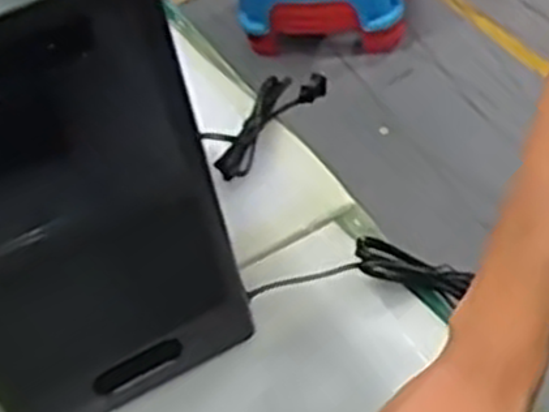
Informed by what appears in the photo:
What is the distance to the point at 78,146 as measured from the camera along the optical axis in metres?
0.671

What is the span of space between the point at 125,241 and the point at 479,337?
33.0cm

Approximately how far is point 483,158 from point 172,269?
64.76 inches

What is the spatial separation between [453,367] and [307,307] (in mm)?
396

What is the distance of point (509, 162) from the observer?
7.621 feet

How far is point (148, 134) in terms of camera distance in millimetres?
682

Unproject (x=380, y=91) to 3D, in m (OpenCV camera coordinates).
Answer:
(0.242, -0.262, 2.323)

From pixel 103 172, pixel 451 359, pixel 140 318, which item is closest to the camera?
pixel 451 359

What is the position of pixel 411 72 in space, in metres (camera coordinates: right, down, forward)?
(0.323, -0.316, 2.378)

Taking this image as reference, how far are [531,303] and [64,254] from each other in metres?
0.362

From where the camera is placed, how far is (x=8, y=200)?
2.206 feet

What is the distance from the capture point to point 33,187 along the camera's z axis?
67.1cm

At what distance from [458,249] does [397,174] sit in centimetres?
21.4

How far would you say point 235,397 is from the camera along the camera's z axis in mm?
819

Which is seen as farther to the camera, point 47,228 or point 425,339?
point 425,339

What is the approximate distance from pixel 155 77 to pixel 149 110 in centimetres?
2.5

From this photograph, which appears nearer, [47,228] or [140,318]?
[47,228]

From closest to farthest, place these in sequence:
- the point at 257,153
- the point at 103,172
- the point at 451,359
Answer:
the point at 451,359
the point at 103,172
the point at 257,153

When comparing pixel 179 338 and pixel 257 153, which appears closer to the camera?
pixel 179 338

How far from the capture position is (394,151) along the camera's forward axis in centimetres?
224.8

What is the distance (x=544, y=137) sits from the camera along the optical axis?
0.443 m

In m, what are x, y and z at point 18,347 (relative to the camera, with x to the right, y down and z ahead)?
(-0.171, 0.095, 0.740)

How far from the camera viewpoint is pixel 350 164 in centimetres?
219.1
